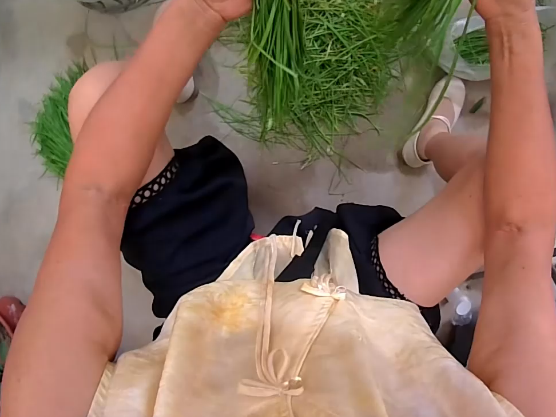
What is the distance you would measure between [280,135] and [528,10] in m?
0.637

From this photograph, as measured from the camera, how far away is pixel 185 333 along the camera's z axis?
0.227 meters

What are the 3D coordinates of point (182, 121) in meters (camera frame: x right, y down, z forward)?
(-0.233, -0.203, 0.802)

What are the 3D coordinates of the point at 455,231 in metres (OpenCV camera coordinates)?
(0.218, 0.031, 0.397)

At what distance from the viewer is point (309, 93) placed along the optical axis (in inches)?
30.10

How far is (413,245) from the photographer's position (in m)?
0.452

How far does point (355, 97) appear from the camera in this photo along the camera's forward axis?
77.1 centimetres

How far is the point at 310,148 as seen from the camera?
2.689 ft

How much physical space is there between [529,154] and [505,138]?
0.030 metres

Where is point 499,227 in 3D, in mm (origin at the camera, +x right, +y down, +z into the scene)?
(228, 22, 315)

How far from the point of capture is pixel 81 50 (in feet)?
2.409

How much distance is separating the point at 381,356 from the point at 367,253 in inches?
9.57

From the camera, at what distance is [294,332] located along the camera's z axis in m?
0.259

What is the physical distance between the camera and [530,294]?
229mm

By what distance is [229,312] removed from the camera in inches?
11.45
